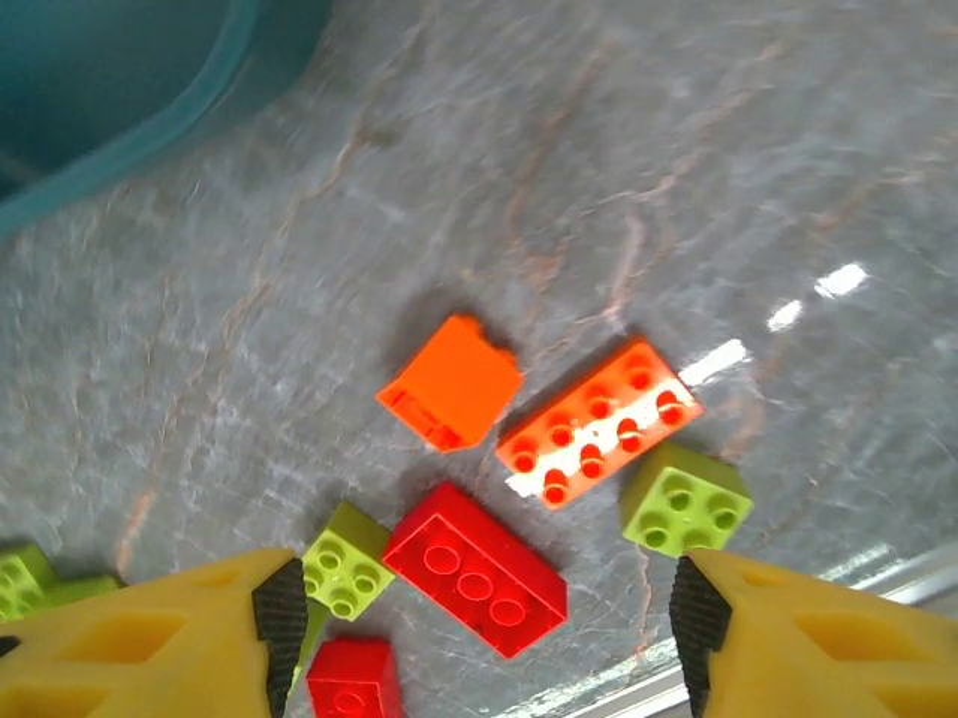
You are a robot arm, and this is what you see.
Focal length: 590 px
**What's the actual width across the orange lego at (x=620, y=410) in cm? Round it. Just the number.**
3

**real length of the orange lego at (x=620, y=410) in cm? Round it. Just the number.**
6

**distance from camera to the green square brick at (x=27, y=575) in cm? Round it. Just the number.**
25

